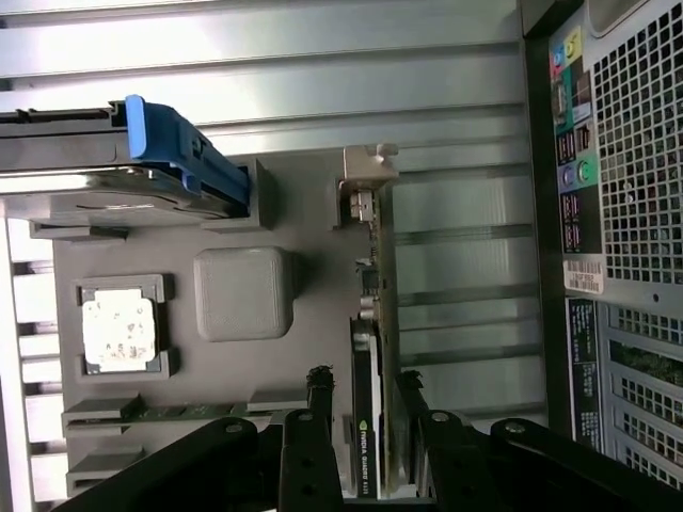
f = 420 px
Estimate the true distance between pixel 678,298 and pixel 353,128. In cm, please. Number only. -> 19.2
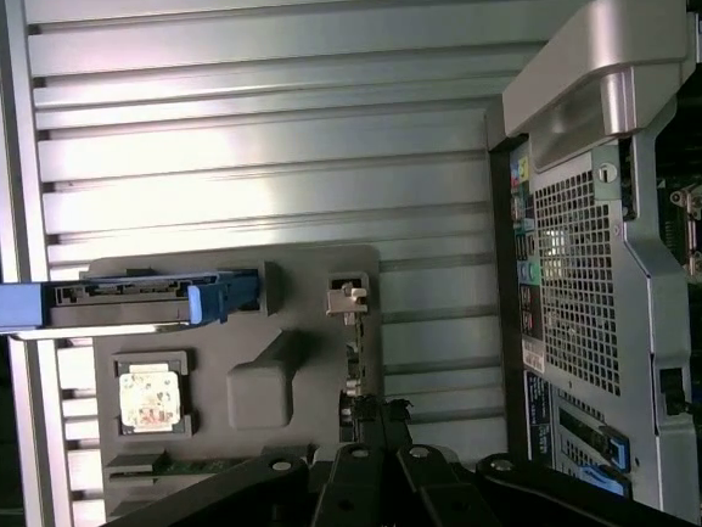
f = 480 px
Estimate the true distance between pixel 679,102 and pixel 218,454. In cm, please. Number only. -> 42.5
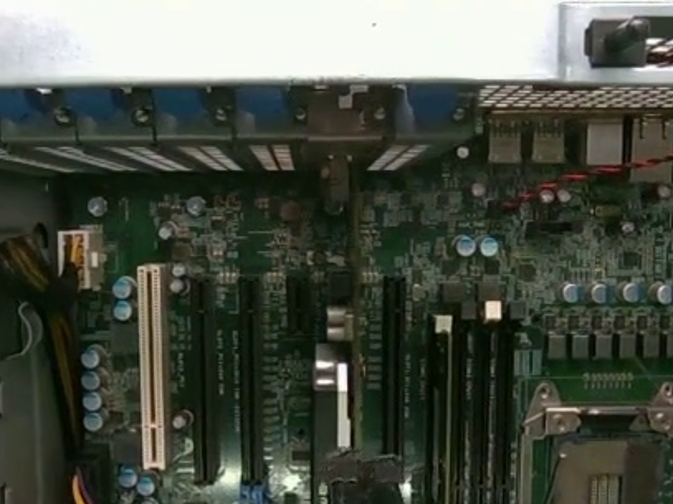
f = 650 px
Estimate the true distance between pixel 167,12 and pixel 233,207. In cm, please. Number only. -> 15.3
